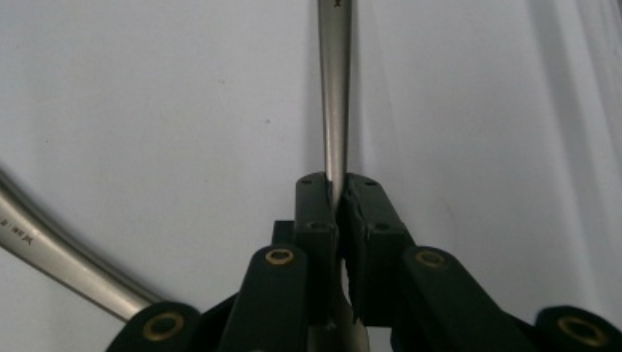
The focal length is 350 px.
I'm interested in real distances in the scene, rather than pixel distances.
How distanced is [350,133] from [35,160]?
0.106 meters

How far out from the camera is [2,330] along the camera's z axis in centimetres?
10.9

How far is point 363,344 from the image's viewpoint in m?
0.088

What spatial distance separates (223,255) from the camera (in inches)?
4.47

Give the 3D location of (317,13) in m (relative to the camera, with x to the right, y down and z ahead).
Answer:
(0.002, -0.055, 0.117)

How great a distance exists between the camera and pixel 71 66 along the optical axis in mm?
116

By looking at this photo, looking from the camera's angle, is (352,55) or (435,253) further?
(352,55)

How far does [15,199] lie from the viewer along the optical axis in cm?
11.0

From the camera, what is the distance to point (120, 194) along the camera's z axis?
0.114m

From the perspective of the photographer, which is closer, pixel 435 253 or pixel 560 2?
pixel 435 253

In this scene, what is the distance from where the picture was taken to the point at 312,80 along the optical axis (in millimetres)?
117

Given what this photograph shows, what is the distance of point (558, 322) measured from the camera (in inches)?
2.25

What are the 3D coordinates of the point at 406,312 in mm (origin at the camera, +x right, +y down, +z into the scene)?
(19, 27, 68)

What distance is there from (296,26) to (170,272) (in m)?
0.094

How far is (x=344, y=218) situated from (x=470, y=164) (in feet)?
0.180

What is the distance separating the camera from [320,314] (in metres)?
0.076

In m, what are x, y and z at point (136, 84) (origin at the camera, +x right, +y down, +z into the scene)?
(-0.060, -0.032, 0.117)

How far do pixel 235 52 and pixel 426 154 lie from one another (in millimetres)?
74

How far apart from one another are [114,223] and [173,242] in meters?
0.021

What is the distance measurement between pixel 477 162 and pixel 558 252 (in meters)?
0.040
